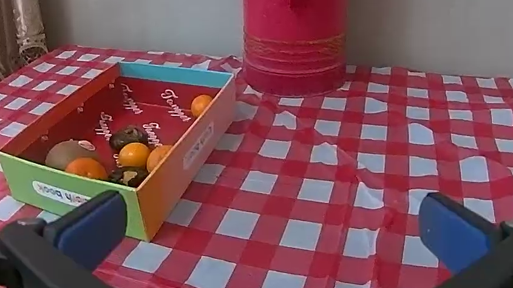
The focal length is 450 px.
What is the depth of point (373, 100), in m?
0.584
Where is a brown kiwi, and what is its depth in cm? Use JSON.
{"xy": [68, 152], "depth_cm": 39.6}
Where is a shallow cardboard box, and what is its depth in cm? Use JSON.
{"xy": [171, 175], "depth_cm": 38.2}
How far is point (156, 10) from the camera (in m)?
0.774
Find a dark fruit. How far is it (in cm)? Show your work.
Position in the image: (129, 134)
Edge pixels: (108, 142), (147, 133)
Span in pixels = √((147 - 108)² + (142 - 133)²) = 40 px
Real span ≈ 4.3 cm
Distance = focal length × real span / span in pixels = 450 × 4.3 / 40 = 48.4 cm
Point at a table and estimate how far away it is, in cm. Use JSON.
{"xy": [499, 163], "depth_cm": 42.7}
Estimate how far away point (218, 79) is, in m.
0.534
